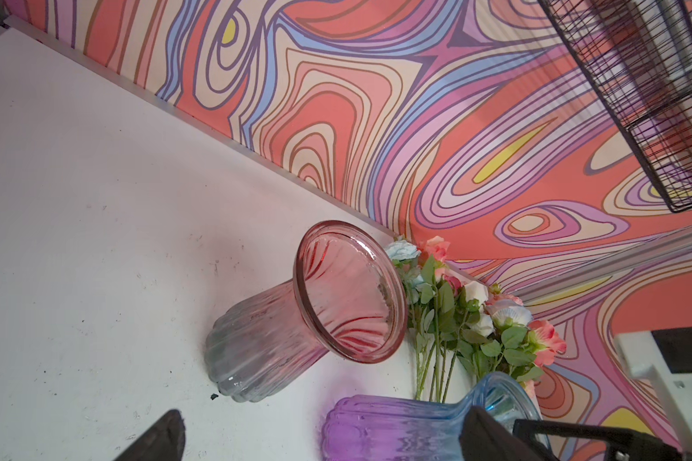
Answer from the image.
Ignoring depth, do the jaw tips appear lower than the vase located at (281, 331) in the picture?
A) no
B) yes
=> B
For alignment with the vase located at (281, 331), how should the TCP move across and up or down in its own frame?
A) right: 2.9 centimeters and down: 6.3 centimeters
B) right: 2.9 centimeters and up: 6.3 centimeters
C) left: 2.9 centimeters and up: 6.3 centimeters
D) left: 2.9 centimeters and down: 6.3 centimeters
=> D
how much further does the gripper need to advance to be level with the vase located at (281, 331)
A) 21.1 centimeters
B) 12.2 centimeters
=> B
